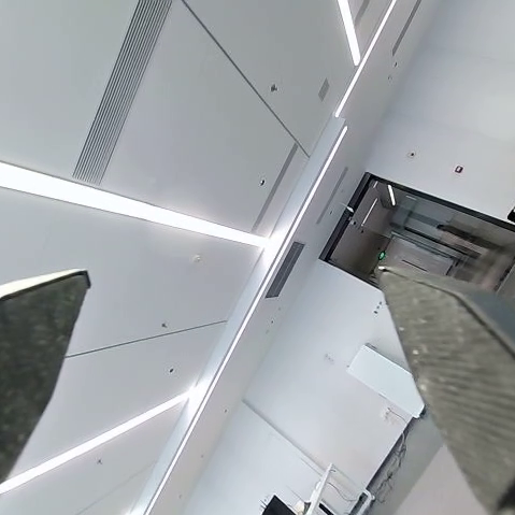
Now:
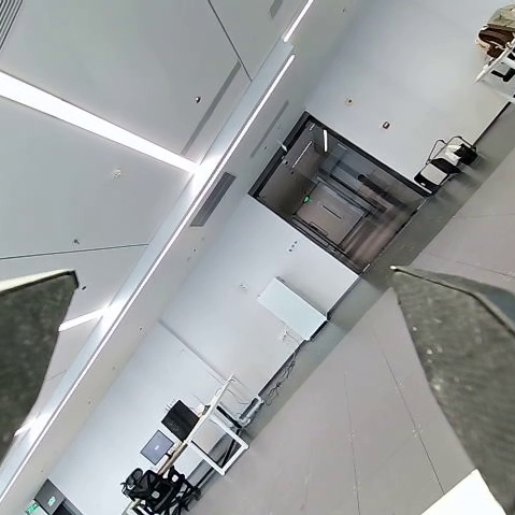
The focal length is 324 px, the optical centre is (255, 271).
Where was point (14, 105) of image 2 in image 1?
[116, 218]
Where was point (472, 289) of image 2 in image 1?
on the gripper
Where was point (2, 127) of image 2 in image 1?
[107, 236]
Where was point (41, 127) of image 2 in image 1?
[137, 231]
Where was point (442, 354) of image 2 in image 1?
on the gripper
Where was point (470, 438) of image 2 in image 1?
on the gripper
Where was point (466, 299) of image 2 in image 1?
on the gripper
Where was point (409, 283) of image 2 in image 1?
on the gripper
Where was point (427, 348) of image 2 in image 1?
on the gripper
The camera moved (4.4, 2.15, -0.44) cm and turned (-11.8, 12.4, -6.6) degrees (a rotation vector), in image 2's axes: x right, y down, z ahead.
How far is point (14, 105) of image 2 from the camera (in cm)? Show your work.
Match in image 1: (116, 218)
Lens distortion: small
Without the rotation = (116, 218) rotated by (11.8, -12.4, 6.6) degrees = (22, 109)
Shift in x = 22 - 14 = 8 px, too small to triangulate
Estimated depth: about 153.7 cm
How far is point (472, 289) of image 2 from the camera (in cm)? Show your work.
Match in image 1: it moves with the camera, so can't triangulate
Estimated depth: about 6.5 cm
